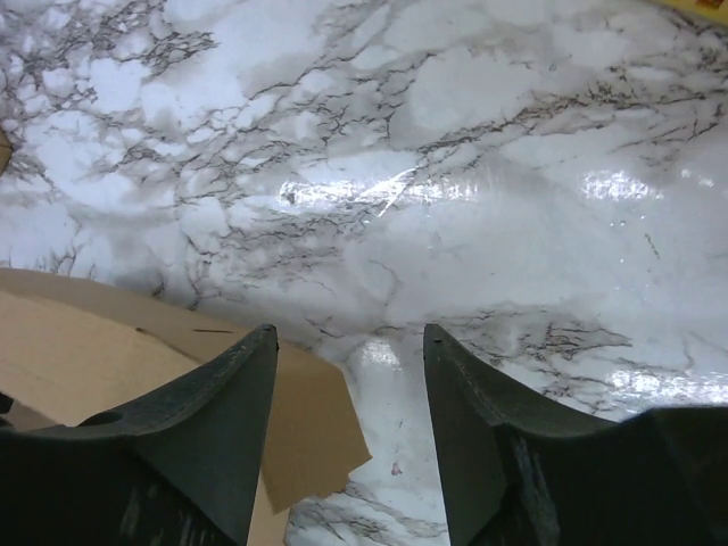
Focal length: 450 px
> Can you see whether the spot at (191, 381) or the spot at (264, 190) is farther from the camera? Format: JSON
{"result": "spot at (264, 190)"}
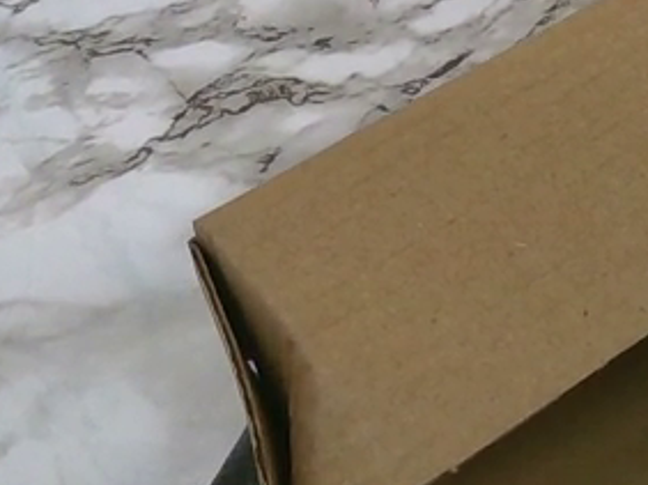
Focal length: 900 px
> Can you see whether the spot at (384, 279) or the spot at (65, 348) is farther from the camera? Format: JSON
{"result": "spot at (65, 348)"}
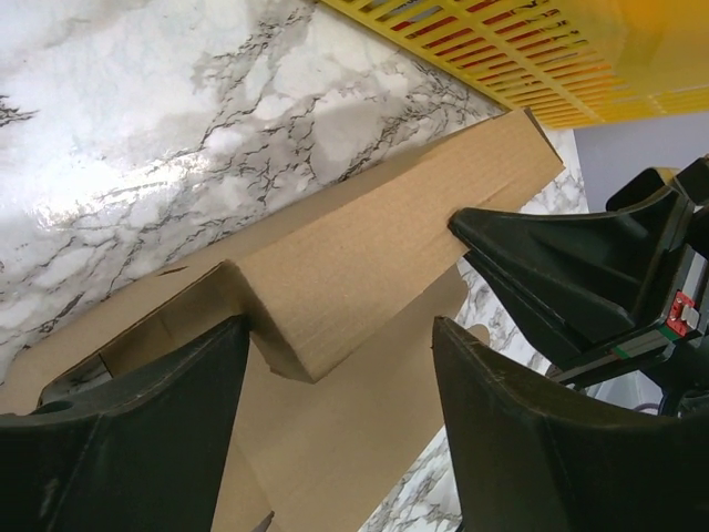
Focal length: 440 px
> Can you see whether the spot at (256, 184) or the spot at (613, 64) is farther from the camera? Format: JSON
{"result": "spot at (613, 64)"}
